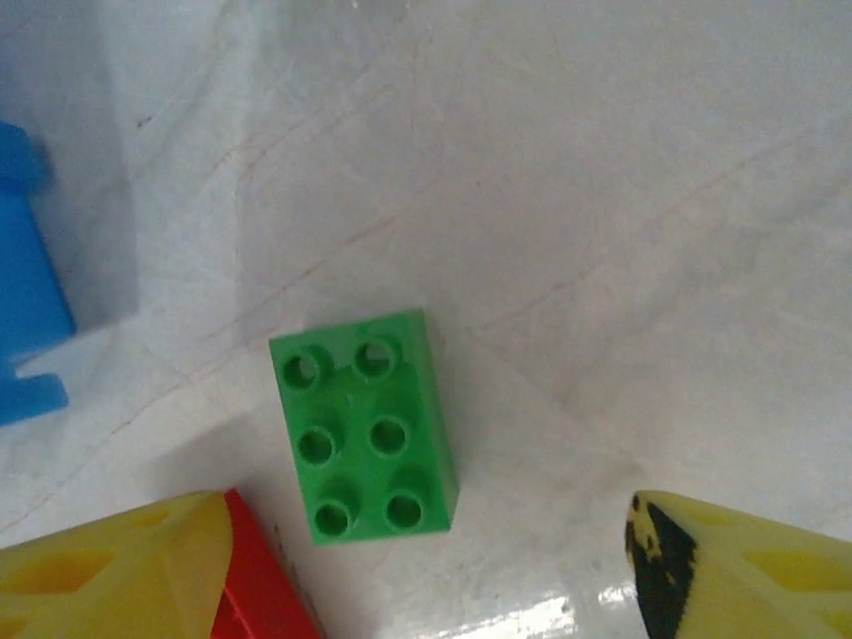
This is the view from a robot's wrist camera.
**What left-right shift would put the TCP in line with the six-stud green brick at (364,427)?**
Around 13 mm to the left.

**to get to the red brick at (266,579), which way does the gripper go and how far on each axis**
40 mm to the left, 43 mm down and 20 mm forward from the fingertips.

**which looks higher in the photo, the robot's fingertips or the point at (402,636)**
The robot's fingertips are higher in the photo.

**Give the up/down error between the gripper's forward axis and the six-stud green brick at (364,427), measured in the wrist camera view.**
The six-stud green brick at (364,427) is 4 mm up.

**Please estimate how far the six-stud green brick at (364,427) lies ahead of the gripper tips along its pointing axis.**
Estimated 21 mm.

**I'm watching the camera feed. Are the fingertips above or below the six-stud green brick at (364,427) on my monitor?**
The fingertips appear below the six-stud green brick at (364,427) in the 2D image.

